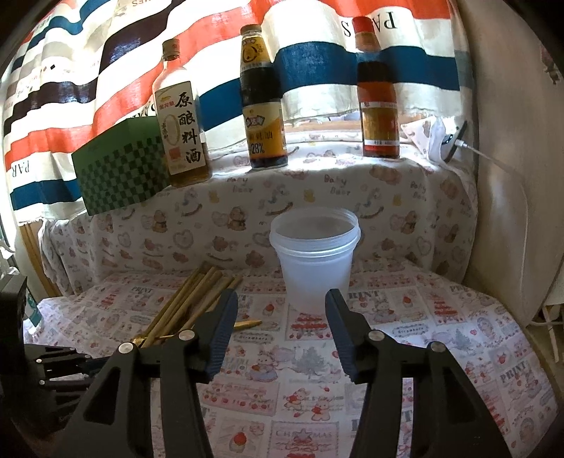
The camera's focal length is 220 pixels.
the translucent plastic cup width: 8 centimetres
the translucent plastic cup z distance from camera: 19 centimetres
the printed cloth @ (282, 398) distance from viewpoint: 15 centimetres
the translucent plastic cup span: 13 centimetres
